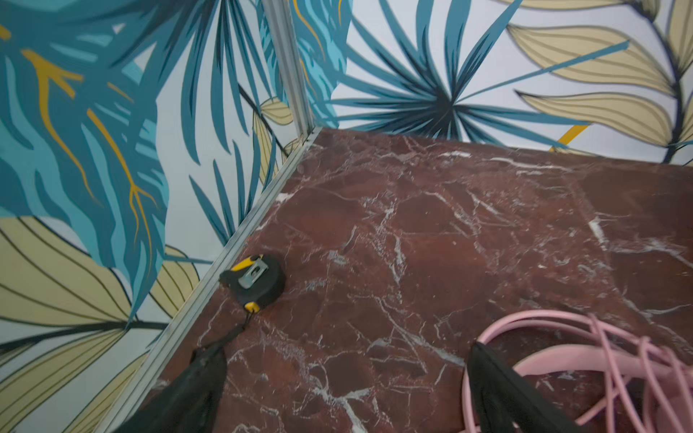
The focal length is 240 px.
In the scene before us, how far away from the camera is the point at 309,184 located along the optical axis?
434mm

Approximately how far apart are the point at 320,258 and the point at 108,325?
0.823 feet

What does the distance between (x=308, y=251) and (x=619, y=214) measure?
43.3 centimetres

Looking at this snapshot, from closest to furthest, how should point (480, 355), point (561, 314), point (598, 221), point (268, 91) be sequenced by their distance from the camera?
point (480, 355) < point (561, 314) < point (598, 221) < point (268, 91)

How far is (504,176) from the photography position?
15.77 inches

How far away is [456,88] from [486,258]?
29.2 centimetres

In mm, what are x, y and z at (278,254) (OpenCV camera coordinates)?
(-96, 51, 348)

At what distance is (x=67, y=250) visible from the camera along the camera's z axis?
0.23m

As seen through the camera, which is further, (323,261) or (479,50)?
(479,50)

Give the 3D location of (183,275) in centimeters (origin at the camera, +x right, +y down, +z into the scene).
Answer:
(-23.8, 8.1, 35.7)

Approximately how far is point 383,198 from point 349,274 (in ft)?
0.45

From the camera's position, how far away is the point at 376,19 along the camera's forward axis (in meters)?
0.40

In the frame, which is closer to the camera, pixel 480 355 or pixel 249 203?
pixel 480 355

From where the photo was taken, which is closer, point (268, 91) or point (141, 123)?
point (141, 123)

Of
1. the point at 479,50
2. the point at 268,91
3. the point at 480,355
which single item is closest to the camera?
the point at 480,355

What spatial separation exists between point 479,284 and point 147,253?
41.1 cm

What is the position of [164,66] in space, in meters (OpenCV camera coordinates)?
(-0.213, -0.165, 0.285)

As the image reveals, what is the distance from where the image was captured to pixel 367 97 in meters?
0.50

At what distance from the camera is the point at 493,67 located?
1.300 feet

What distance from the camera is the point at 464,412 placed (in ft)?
0.72

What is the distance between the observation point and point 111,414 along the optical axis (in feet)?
0.93

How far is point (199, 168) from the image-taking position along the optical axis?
0.35 metres

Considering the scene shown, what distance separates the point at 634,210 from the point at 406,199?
0.31 meters
